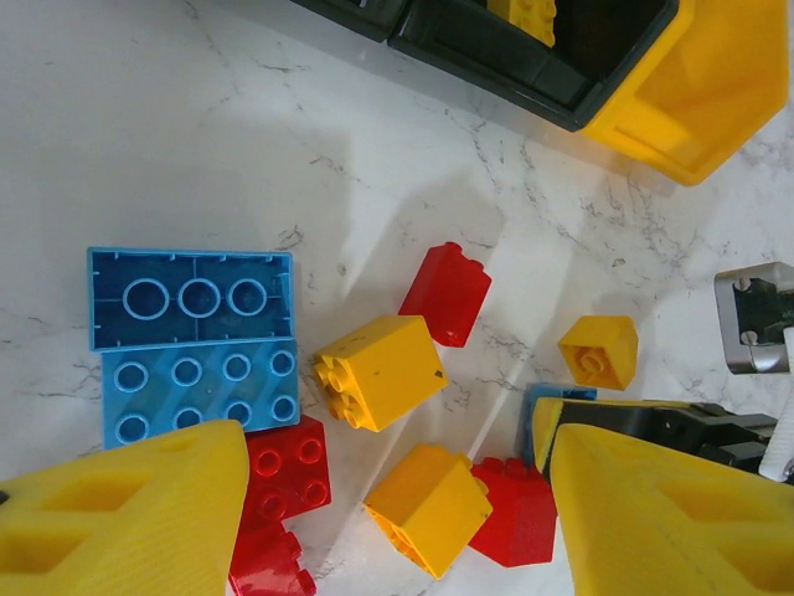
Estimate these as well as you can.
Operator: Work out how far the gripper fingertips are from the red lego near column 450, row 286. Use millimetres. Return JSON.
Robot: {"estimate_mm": 136}
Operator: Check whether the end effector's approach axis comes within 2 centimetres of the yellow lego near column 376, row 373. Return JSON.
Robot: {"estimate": false}
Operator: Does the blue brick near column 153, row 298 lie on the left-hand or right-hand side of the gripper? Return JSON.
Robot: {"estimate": "left"}
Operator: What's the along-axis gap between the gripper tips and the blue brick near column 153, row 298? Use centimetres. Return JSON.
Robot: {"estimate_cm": 6.4}
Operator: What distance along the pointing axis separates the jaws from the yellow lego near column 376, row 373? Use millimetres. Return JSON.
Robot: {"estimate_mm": 77}
